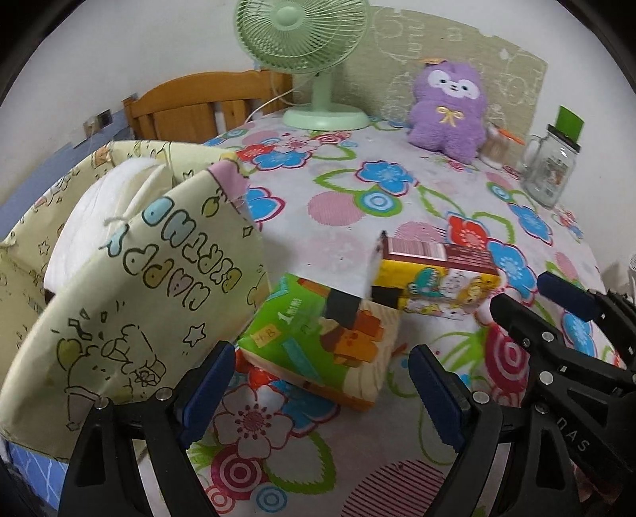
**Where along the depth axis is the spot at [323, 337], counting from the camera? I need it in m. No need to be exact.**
Around 0.11 meters.

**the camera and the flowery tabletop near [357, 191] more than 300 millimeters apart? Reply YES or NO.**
NO

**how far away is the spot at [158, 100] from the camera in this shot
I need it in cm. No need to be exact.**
It's roughly 61 centimeters from the lens.

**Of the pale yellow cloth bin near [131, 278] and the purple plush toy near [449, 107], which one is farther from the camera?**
The purple plush toy lies farther out.

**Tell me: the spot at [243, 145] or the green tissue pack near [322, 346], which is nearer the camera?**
The green tissue pack near [322, 346] is closer to the camera.

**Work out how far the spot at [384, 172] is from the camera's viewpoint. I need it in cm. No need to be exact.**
The depth is 27 centimeters.

